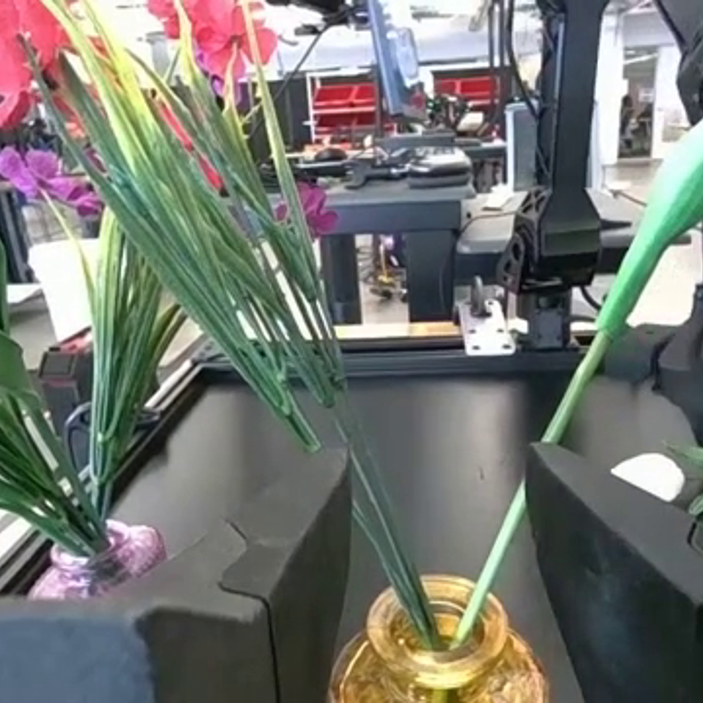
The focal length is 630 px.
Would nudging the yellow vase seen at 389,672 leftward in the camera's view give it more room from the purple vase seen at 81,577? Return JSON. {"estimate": "no"}
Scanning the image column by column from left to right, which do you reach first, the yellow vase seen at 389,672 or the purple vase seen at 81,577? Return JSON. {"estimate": "the purple vase"}
